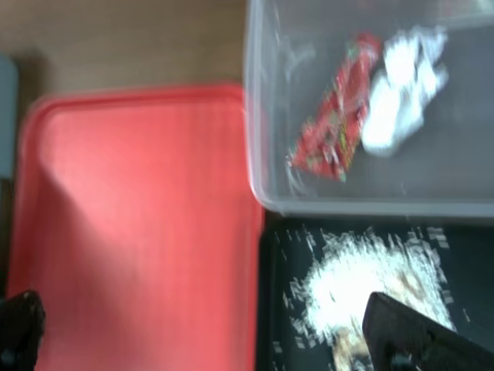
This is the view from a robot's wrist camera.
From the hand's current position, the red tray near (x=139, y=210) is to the left.
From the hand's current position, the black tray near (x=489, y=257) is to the right.
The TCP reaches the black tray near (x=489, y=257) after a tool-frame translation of 236 mm right, 97 mm down and 155 mm forward.
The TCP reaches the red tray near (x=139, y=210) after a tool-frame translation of 73 mm left, 109 mm down and 253 mm forward.
